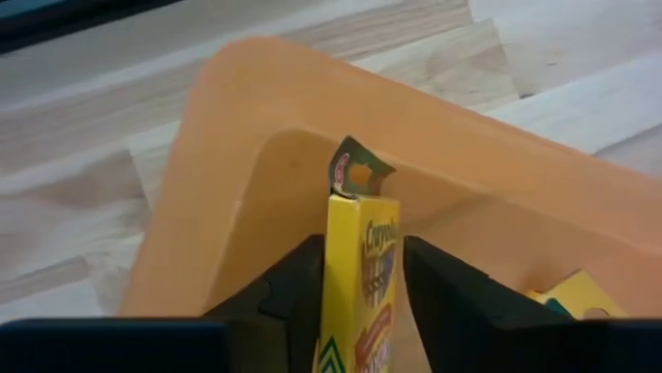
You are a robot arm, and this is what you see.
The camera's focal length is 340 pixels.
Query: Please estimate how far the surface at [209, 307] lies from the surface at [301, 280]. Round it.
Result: 10 centimetres.
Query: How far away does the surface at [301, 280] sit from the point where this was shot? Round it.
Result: 7 centimetres.
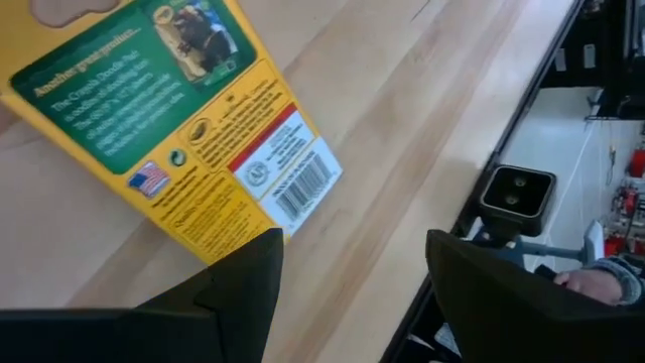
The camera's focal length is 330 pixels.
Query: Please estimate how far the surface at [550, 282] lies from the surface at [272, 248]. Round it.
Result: 7 centimetres.
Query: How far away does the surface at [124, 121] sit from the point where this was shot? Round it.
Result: 9 centimetres.
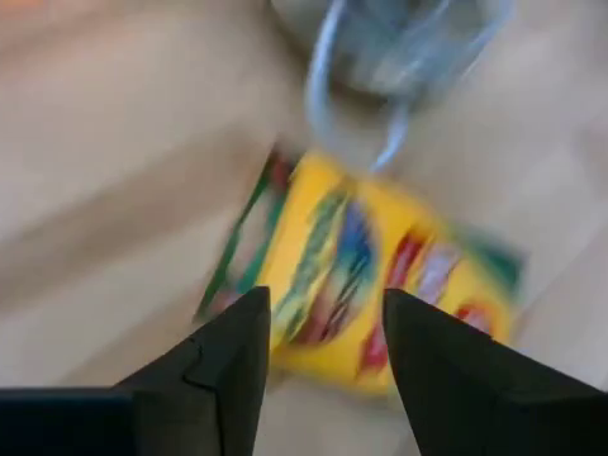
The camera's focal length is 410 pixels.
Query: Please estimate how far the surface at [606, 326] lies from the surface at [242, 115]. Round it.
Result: 18 centimetres.
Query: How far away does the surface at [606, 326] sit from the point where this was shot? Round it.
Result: 18 centimetres.
